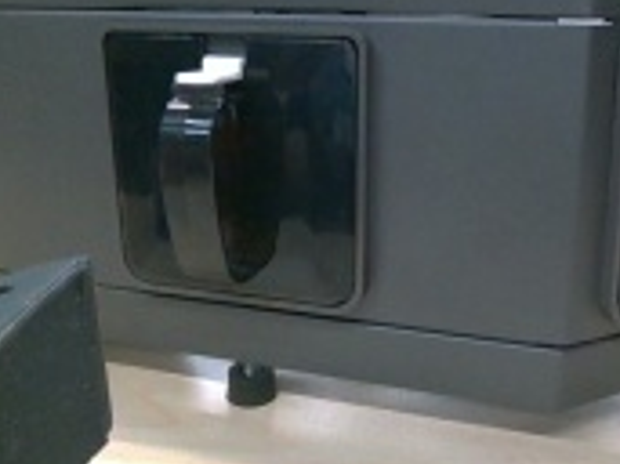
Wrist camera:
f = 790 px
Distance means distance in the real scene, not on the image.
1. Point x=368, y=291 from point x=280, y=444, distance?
4.4 centimeters
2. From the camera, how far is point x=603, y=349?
17.7 centimeters
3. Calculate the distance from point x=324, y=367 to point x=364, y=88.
7.2 centimeters
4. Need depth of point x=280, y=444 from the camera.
19.7 centimeters
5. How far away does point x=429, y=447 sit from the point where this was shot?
19.3 centimeters
